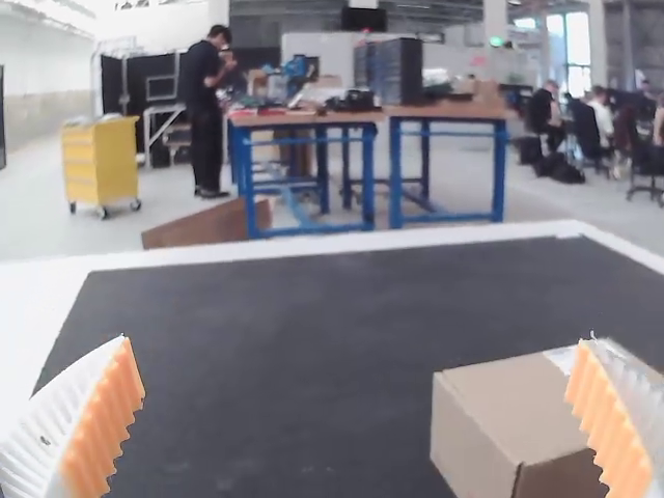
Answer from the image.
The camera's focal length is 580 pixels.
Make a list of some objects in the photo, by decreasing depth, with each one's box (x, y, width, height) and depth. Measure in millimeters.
black bag: [519, 136, 24, 29]; 7357 mm
black office chair: [571, 102, 40, 76]; 6647 mm
black bag: [551, 158, 35, 27]; 6254 mm
brown cardboard box: [247, 70, 21, 26]; 5031 mm
yellow tool cabinet: [61, 117, 80, 102]; 4331 mm
brown cardboard box: [454, 78, 24, 16]; 3274 mm
brown cardboard box: [474, 80, 32, 30]; 3235 mm
blue workbench: [385, 106, 123, 122]; 3101 mm
brown cardboard box: [141, 198, 131, 52]; 3058 mm
blue workbench: [228, 113, 156, 126]; 3000 mm
black storage cabinet: [374, 38, 49, 67]; 2995 mm
brown cardboard box: [431, 348, 176, 150]; 352 mm

